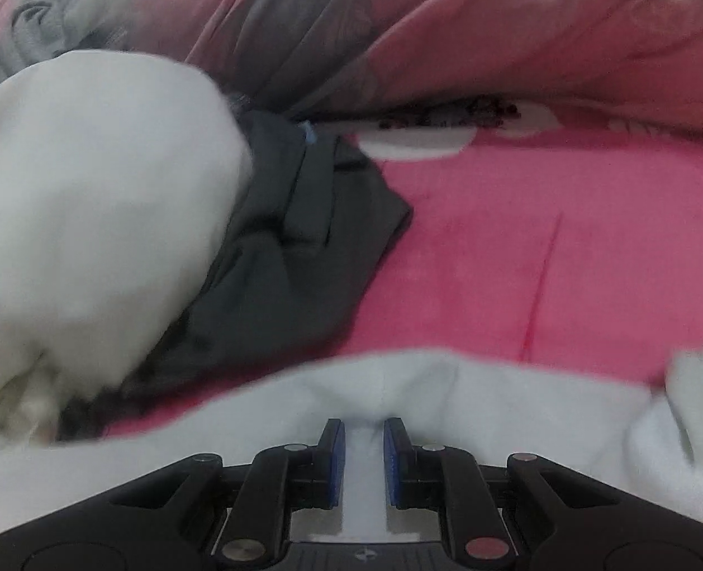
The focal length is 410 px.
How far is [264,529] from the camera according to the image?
6.0cm

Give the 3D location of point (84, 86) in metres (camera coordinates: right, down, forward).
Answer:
(-0.118, -0.092, 0.144)

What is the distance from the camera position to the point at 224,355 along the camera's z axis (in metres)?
0.161

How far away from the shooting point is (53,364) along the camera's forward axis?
0.156 meters

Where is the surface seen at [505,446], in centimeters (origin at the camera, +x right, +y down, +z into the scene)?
(4.6, 4.8, 11.4)

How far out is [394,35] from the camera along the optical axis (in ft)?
0.845

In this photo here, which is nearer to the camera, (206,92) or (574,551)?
(574,551)

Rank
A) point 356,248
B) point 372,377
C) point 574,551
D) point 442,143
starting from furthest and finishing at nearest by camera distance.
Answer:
point 442,143 > point 356,248 > point 372,377 > point 574,551

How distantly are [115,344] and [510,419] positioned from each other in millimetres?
153

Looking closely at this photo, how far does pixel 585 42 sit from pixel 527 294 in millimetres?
211

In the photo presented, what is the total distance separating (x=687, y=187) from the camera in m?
0.232

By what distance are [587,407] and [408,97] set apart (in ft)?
0.916

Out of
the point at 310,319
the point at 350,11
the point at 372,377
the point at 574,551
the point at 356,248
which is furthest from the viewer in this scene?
the point at 350,11

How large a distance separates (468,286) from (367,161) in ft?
0.325

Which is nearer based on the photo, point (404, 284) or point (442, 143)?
point (404, 284)

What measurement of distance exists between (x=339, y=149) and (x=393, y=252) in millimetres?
73

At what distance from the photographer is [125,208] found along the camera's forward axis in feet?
0.469

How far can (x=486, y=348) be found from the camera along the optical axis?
0.548 ft

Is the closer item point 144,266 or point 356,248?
point 144,266

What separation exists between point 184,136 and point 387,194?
0.116 metres

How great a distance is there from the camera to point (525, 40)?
9.70 inches

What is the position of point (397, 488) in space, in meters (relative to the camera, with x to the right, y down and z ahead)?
(0.010, 0.045, 0.086)

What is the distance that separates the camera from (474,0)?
22.6 centimetres
